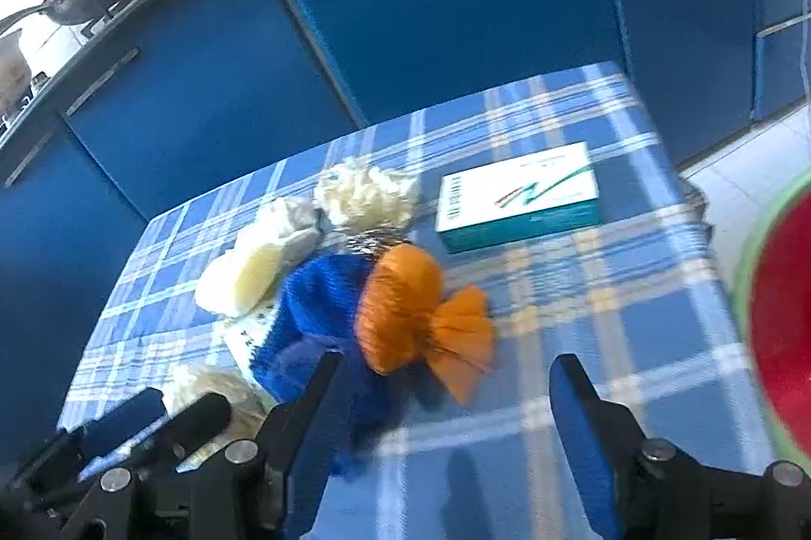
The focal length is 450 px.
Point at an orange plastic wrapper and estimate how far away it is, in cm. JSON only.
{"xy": [403, 316], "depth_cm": 17.8}
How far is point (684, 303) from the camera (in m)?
0.185
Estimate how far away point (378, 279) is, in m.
0.184
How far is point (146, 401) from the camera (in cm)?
18.6
